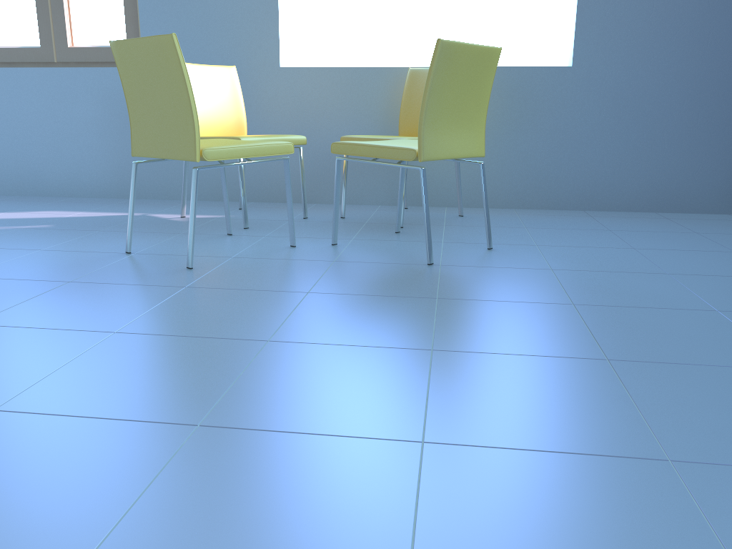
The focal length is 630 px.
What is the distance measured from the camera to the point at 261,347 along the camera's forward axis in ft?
4.38

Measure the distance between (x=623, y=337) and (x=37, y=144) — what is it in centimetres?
339

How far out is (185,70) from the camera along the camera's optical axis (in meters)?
1.88

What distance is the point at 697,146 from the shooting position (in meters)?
3.13

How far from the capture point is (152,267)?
2.01m

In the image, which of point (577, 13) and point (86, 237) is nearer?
point (86, 237)

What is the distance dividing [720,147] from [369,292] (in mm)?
2313

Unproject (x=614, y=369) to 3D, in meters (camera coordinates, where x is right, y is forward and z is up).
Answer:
(0.48, 1.23, -0.18)

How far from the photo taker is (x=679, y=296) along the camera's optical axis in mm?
1735

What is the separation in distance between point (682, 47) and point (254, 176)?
2239 mm

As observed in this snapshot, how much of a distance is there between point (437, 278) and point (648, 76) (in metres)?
1.92

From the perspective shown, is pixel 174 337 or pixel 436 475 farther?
pixel 174 337

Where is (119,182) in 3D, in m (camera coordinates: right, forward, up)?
(-1.39, 3.59, 0.52)

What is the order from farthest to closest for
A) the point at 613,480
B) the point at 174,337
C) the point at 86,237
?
the point at 86,237 → the point at 174,337 → the point at 613,480

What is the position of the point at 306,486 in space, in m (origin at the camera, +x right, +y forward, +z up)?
(-0.08, 0.84, -0.28)

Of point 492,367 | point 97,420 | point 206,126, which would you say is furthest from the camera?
point 206,126

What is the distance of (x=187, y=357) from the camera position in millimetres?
1273

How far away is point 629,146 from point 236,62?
2.06 m

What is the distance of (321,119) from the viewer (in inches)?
132

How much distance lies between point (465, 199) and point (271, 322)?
2.06 meters

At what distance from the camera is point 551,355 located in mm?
1298

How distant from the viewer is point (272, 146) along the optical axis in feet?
7.11
